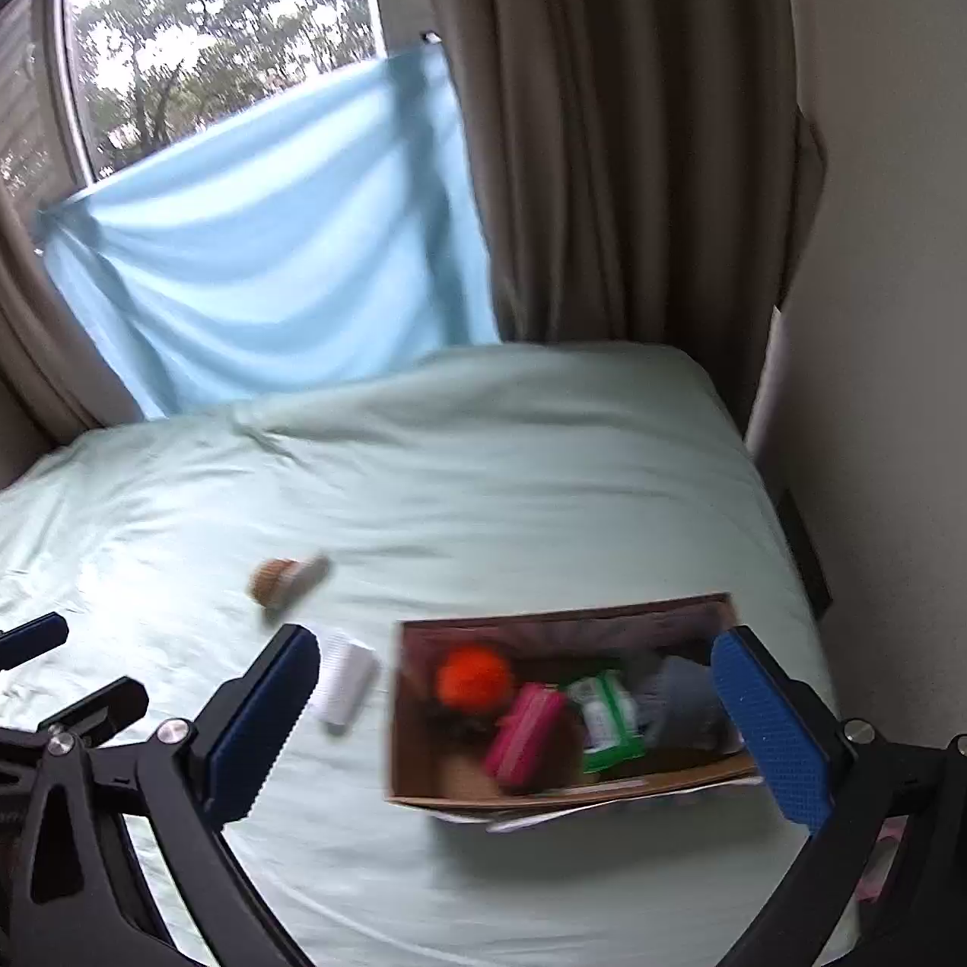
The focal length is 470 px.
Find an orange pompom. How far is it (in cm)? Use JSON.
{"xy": [473, 676], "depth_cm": 40.2}
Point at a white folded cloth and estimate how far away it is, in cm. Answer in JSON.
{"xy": [348, 682], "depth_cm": 46.4}
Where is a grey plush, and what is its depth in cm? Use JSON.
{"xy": [686, 698], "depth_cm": 34.7}
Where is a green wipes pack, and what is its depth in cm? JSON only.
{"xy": [606, 720], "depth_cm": 38.4}
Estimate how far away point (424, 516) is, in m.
0.622
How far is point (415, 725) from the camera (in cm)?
39.2
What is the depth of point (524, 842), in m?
0.353
